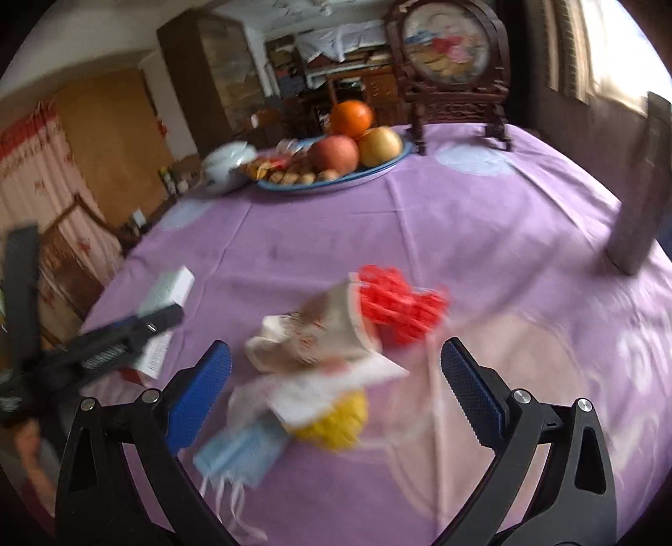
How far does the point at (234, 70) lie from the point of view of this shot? approximately 76.5 inches
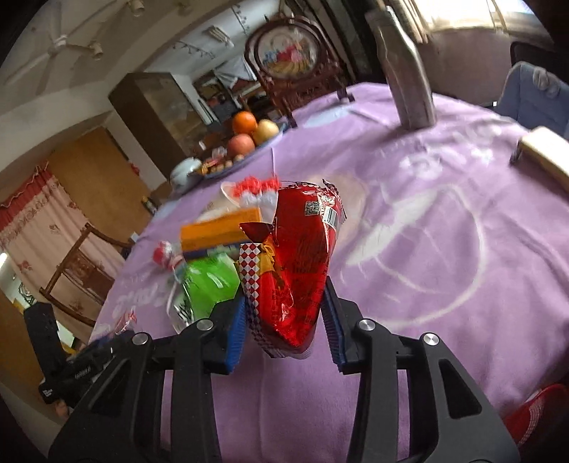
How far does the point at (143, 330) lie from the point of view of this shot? approximately 10.1 inches
